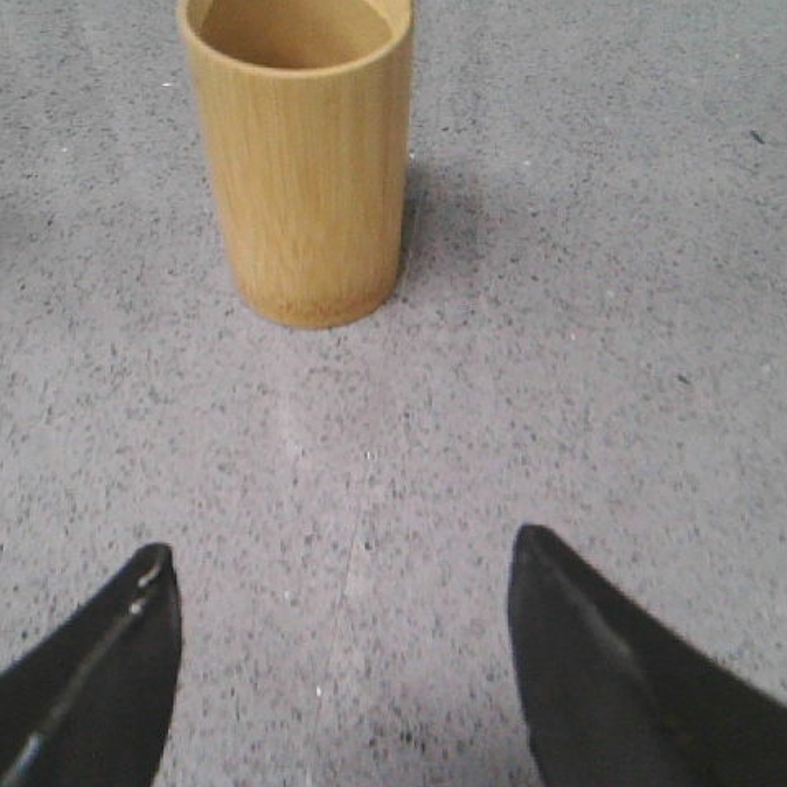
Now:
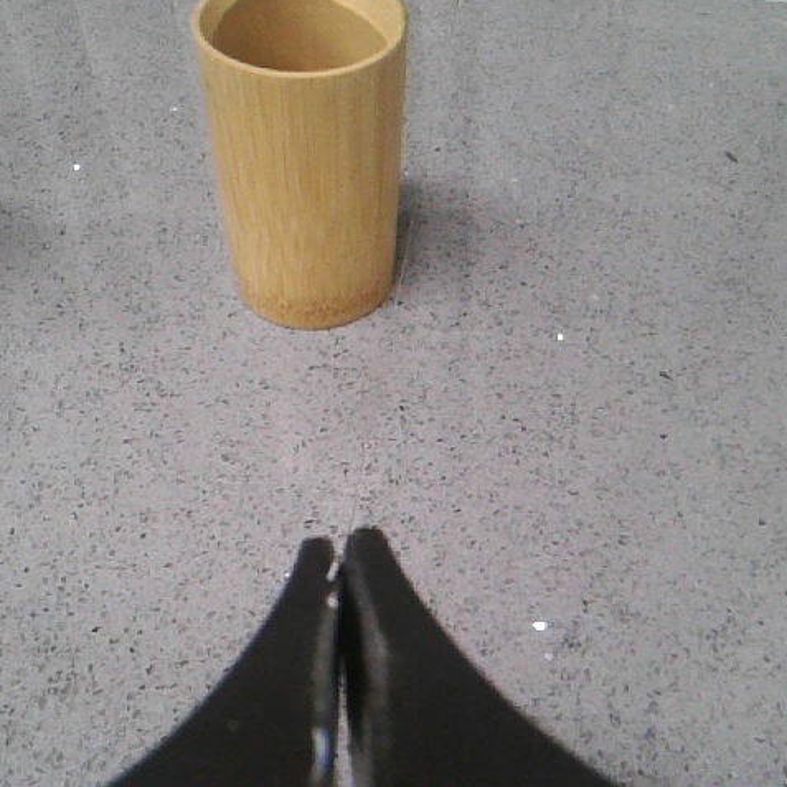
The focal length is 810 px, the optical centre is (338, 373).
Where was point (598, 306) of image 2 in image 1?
[613, 303]
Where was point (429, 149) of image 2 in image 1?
[437, 129]
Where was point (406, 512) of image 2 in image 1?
[410, 527]
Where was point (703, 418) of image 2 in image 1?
[722, 425]
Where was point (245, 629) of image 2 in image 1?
[242, 652]
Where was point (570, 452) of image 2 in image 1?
[582, 463]
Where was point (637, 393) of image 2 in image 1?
[654, 399]
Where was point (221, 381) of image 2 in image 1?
[218, 386]
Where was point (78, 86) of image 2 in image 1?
[65, 59]
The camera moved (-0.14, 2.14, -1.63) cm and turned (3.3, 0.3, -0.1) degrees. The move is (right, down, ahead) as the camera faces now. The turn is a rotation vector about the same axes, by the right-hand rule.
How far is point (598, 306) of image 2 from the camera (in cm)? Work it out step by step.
Match in image 1: (613, 303)
Lens distortion: small
Without the rotation = (613, 303) rotated by (-3.3, -0.3, 0.1) degrees = (607, 350)
Disparity in y = 350 − 306 = 44 px
Pixels from centre = 350 − 373 = -23 px
Depth = (focal length × move down − pixels from centre × move ahead) / disparity = (810 × 2.14 − (-23) × (-1.63)) / 44 = (1733.4 − 37.49) / 44 = 1695.91 / 44 = 38.5 cm
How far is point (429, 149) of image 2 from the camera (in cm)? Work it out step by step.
Match in image 1: (437, 129)
Lens distortion: small
Without the rotation = (437, 129) rotated by (-3.3, -0.3, 0.1) degrees = (432, 179)
Disparity in y = 179 − 149 = 30 px
Pixels from centre = 179 − 373 = -194 px
Depth = (focal length × move down − pixels from centre × move ahead) / disparity = (810 × 2.14 − (-194) × (-1.63)) / 30 = (1733.4 − 316.22) / 30 = 1417.18 / 30 = 47.2 cm
